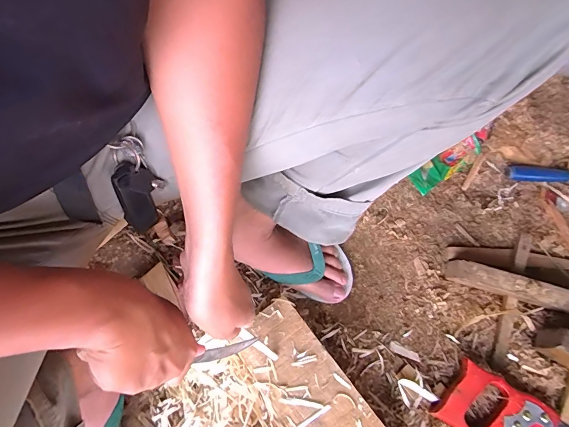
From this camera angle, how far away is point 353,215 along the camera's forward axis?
1.475 ft

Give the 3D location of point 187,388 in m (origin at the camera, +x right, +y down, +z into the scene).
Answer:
(-0.129, 0.232, 0.508)

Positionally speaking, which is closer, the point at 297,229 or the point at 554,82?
the point at 297,229

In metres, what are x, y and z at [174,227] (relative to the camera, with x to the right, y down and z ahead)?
(-0.171, 0.022, 0.591)

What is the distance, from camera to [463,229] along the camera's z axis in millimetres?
628

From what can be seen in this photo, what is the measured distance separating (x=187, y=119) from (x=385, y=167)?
0.18 meters

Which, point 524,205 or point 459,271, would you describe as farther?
point 524,205

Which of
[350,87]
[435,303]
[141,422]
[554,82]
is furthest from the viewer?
[554,82]

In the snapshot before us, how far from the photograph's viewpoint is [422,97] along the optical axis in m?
0.28

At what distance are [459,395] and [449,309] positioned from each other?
4.76 inches

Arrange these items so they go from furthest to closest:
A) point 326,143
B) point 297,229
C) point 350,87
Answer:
point 297,229 → point 326,143 → point 350,87

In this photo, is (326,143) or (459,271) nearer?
(326,143)

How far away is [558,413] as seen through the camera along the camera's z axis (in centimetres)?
51.2

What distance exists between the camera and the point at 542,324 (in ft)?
1.88

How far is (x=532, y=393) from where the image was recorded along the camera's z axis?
20.89 inches

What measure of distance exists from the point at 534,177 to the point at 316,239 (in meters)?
0.42

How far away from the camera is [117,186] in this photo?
342 millimetres

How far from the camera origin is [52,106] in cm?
20.7

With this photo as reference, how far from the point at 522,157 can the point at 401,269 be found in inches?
11.27

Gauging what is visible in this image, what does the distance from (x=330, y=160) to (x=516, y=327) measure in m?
0.40

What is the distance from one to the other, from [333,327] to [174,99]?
41.2cm

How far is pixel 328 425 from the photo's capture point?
47.0cm

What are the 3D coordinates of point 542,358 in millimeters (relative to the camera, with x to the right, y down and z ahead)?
(352, 199, 548)
